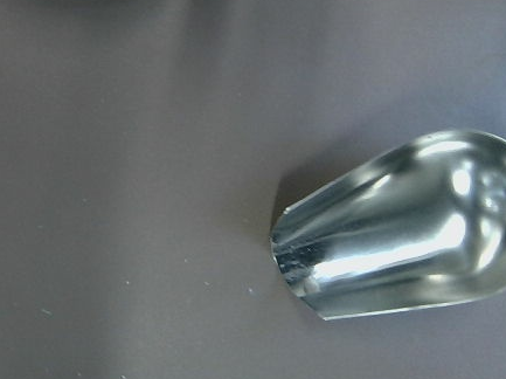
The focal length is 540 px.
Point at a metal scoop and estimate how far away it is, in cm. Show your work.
Location: (437, 222)
Endpoints: (407, 144), (427, 306)
Span in the image = sqrt((427 - 407)^2 + (306 - 144)^2) = 163 px
Actual span: about 9.6 cm
Depth = focal length * actual span / span in the image = 540 * 9.6 / 163 = 31.8 cm
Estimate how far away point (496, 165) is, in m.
0.297
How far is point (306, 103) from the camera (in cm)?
33.5
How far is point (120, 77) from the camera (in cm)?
33.0
